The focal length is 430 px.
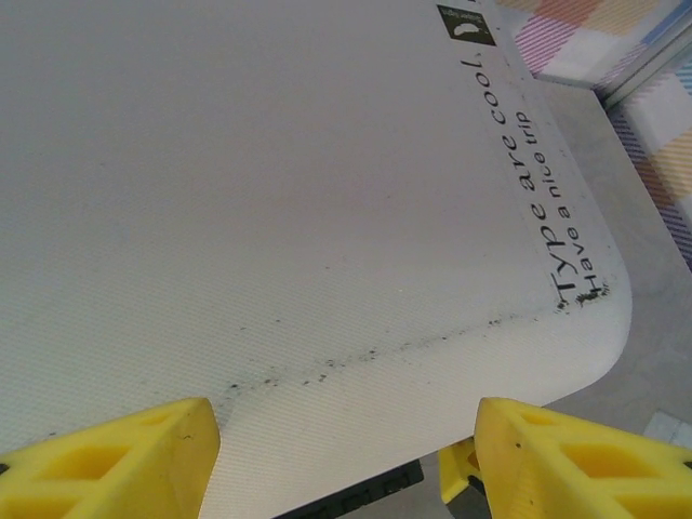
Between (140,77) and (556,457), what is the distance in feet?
0.503

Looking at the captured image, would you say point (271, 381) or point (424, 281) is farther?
point (424, 281)

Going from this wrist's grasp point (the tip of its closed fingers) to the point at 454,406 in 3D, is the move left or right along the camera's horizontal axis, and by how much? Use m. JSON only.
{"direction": "right", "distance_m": 0.038}

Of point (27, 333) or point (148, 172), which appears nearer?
point (27, 333)

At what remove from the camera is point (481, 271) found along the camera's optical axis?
0.517 ft

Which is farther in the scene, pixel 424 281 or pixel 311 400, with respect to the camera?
pixel 424 281

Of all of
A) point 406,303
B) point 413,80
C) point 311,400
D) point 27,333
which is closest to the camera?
point 27,333

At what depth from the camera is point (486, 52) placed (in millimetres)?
224

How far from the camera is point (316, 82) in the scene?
16.7 centimetres

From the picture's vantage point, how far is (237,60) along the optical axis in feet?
0.512

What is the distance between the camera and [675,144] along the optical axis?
0.640 meters

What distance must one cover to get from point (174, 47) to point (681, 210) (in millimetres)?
750

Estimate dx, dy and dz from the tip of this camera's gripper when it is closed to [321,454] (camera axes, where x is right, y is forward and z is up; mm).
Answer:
(-6, 29, -21)

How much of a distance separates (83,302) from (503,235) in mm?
147

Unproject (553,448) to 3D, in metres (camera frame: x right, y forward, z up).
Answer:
(0.034, 0.067, -0.030)

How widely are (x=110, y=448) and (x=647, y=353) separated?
543 mm

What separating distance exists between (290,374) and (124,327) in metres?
0.045

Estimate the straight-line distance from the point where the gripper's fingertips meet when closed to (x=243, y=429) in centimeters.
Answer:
3.4

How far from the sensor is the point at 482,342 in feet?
0.479

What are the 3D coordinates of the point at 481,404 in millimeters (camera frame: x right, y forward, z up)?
(30, 88, -30)

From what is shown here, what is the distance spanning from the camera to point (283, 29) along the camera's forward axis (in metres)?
0.171

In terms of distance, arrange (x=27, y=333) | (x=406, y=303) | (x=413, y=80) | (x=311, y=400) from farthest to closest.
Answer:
(x=413, y=80), (x=406, y=303), (x=311, y=400), (x=27, y=333)

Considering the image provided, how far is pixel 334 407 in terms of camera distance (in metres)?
0.122

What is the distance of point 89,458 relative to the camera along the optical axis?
0.070 meters

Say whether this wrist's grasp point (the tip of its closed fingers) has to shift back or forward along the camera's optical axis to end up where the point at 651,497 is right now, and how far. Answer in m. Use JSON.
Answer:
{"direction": "back", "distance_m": 0.036}

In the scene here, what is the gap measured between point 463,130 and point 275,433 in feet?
0.488

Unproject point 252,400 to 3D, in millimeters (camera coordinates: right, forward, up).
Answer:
(-23, 113, -37)
